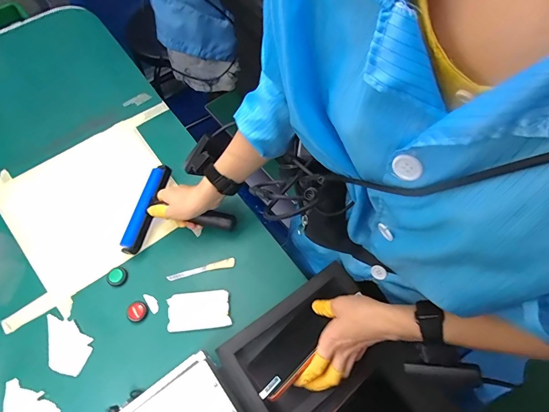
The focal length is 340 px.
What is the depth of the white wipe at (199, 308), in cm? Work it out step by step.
Edges: (167, 314), (229, 308)
Physical size across the view: about 9.8 cm
Size in the image = sqrt((229 - 167)^2 + (314 - 308)^2) = 62 px
Distance from the camera = focal length * physical size / size in the image = 340 * 9.8 / 62 = 53.7 cm
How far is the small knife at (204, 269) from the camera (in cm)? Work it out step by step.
Edges: (168, 280), (235, 261)
Physical size across the view: about 11.7 cm
Size in the image = sqrt((235 - 168)^2 + (280 - 261)^2) = 70 px
Distance from the camera = focal length * physical size / size in the image = 340 * 11.7 / 70 = 56.8 cm
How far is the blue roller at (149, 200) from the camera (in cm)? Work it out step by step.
Edges: (127, 224), (236, 224)
Physical size across the view: about 18.2 cm
Size in the image = 236 - 127 = 109 px
Distance from the camera = focal length * physical size / size in the image = 340 * 18.2 / 109 = 56.8 cm
